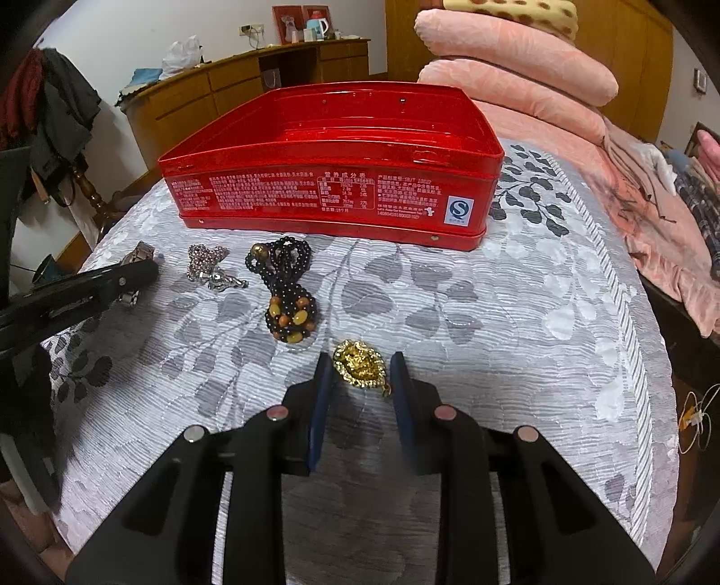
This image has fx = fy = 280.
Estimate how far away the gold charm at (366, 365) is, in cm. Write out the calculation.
True size ≈ 1.9 cm
Endpoints: (353, 385), (376, 351)
Apparent size = √((376 − 353)² + (385 − 351)²) = 41 px
Distance = focal length × true size ÷ apparent size = 280 × 1.9 ÷ 41 = 13.0 cm
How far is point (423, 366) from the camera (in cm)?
12.5
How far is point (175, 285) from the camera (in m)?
0.16
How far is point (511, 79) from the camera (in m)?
0.53
